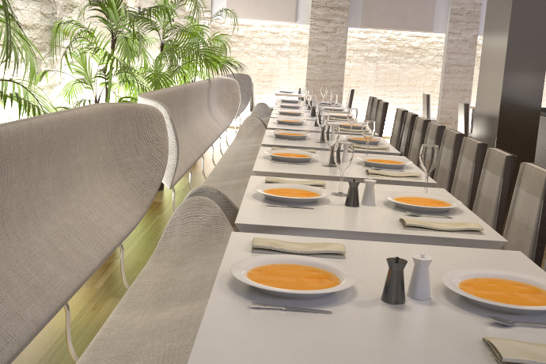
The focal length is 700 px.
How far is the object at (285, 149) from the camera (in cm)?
437.5
